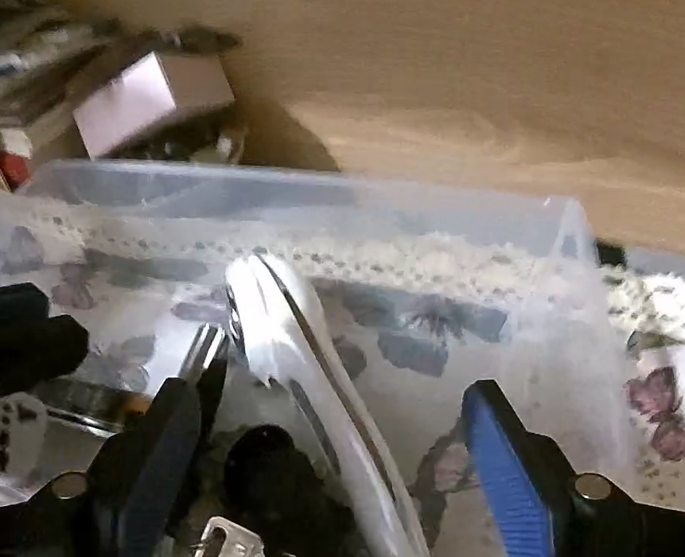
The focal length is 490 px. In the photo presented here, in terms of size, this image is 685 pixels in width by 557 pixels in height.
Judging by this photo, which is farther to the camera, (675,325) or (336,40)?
(336,40)

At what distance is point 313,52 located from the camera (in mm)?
268

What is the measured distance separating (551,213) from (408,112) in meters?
0.130

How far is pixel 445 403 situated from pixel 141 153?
0.692 feet

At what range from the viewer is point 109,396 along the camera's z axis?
187 millimetres

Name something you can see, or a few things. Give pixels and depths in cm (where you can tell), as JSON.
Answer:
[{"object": "white can opener", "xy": [334, 419], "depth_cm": 16.1}, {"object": "silver key", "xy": [227, 555], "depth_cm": 14.8}, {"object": "clear plastic bin", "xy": [569, 228]}]

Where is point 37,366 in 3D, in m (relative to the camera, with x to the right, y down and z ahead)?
(-0.085, 0.025, 0.117)

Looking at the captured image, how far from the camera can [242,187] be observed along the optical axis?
0.680 feet

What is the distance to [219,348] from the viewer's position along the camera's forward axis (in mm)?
209

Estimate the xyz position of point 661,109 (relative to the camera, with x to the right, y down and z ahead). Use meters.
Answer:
(0.184, -0.096, 0.227)

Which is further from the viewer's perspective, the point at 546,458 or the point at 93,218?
the point at 93,218

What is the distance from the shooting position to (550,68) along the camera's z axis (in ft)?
0.774

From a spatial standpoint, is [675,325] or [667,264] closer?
[675,325]

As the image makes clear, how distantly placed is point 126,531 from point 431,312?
0.610ft

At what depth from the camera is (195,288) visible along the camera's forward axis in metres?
0.252

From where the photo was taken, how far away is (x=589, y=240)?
0.523ft

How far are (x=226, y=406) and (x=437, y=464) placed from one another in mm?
91

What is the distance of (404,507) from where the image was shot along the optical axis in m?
0.143
